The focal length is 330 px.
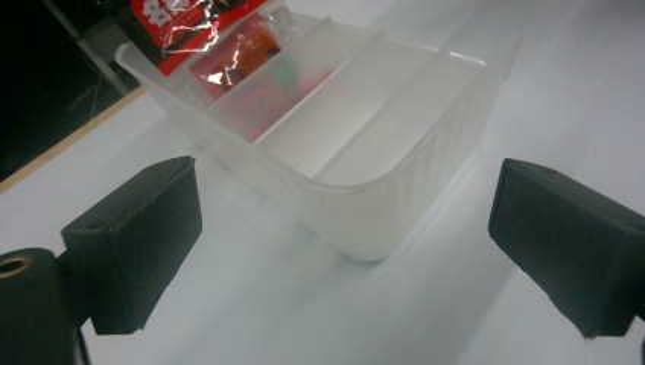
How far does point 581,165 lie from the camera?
0.201 metres

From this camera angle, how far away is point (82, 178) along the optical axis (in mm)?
306

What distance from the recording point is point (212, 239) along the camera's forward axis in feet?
0.753

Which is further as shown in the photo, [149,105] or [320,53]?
[149,105]

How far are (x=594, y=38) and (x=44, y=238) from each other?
0.476 metres

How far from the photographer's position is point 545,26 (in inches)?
11.33

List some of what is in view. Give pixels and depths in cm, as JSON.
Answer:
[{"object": "snack packet", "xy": [228, 52], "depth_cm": 24.7}, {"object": "divided bin", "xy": [365, 189], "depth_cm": 12.1}]

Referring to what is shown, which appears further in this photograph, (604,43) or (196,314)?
(604,43)

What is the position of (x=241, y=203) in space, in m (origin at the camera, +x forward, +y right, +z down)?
(0.243, -0.060, 0.015)

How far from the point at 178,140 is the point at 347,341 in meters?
0.234

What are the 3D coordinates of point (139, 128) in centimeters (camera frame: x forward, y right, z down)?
(33.5, -18.7, -5.5)

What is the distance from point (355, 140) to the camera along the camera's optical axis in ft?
0.811

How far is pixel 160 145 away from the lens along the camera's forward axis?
309 mm

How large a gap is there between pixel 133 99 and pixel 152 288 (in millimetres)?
407

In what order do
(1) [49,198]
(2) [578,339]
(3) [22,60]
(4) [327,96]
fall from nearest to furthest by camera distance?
(2) [578,339]
(4) [327,96]
(1) [49,198]
(3) [22,60]

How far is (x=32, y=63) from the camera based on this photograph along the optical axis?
157.2cm

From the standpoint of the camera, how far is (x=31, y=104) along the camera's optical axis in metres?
1.313

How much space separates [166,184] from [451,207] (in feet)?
0.560
